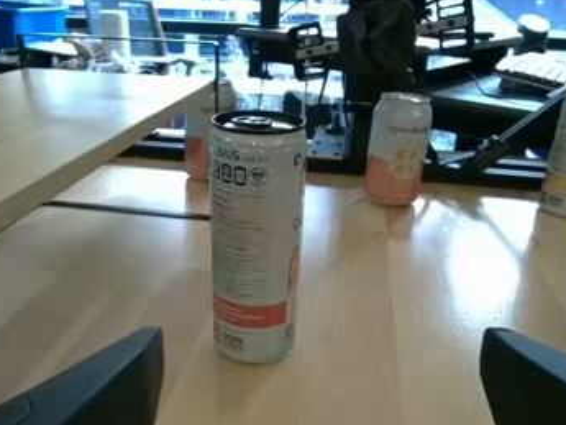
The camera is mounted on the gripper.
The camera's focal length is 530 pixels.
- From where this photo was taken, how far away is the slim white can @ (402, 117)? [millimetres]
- Looks like 578 millimetres.
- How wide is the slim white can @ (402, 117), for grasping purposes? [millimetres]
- 62 millimetres or so.
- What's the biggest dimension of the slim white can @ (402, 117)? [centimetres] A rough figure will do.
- It's about 12 centimetres long.
